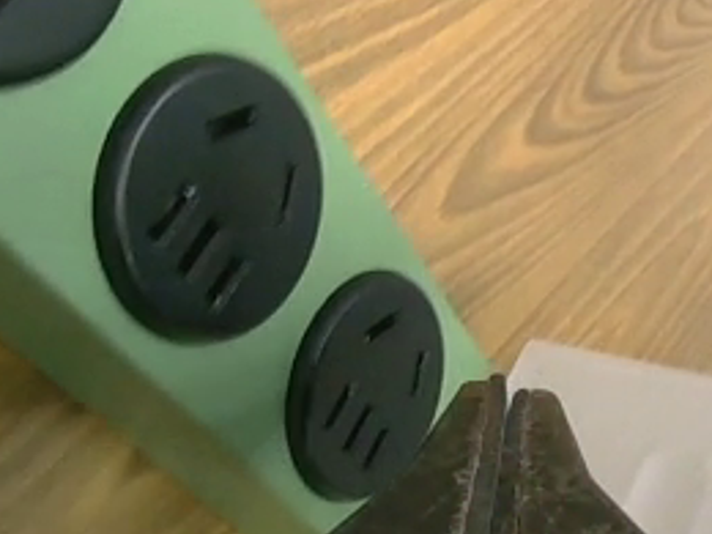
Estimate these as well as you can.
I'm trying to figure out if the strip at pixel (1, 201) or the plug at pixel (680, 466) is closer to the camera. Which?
The strip
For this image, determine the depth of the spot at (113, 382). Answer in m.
0.146 m
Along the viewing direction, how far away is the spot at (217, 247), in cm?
13.8 cm
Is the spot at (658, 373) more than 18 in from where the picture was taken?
No
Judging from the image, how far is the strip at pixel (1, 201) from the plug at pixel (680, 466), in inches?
4.3 in
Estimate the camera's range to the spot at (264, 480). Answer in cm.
15.8 cm
